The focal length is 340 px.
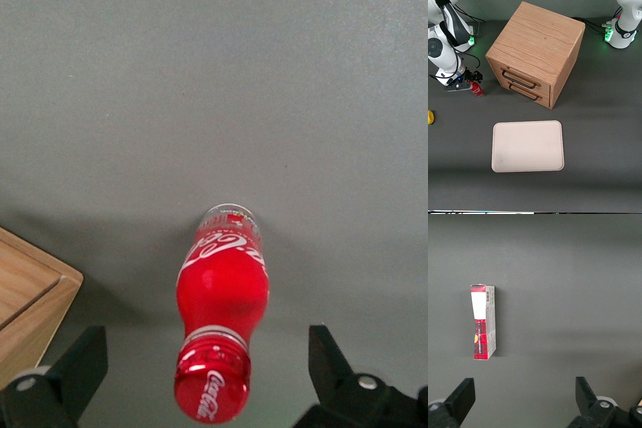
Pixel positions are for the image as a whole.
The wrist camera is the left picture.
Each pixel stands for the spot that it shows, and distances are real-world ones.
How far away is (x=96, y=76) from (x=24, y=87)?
0.059 m

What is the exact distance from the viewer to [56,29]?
10.29 inches

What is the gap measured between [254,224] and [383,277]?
131mm

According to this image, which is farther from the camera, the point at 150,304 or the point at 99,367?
the point at 150,304

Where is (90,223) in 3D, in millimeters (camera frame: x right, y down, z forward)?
(-106, 8, 300)

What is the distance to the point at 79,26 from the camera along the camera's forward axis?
260mm

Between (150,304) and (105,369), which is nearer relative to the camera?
(105,369)

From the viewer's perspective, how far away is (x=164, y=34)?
10.14 inches

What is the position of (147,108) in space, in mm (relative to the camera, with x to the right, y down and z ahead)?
(-52, -83, 272)

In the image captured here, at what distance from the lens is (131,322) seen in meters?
0.322

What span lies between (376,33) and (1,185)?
0.324m

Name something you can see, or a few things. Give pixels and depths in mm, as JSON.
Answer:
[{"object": "bottle", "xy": [221, 304], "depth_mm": 161}]

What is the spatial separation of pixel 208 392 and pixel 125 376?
25.6 cm

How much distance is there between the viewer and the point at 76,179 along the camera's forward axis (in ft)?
0.953

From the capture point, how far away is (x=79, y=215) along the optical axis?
0.298 metres

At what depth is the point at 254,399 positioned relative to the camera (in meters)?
0.337

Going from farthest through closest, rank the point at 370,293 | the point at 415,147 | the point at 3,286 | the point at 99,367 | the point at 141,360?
the point at 141,360, the point at 370,293, the point at 415,147, the point at 3,286, the point at 99,367

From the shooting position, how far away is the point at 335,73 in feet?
0.844
